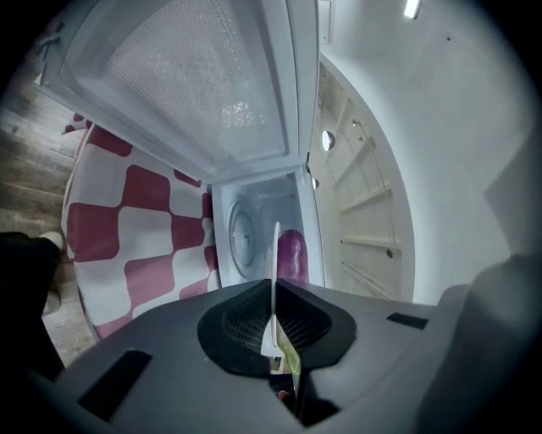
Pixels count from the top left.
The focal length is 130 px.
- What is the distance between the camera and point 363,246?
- I'd say 377.5 cm.
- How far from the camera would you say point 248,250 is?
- Looks like 40.3 cm.
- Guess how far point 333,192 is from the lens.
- Looks like 536.5 cm.
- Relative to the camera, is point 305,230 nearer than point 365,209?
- yes
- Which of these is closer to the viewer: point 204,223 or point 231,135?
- Point 231,135, it seems.
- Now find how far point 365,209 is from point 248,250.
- Estimated: 464.4 cm.
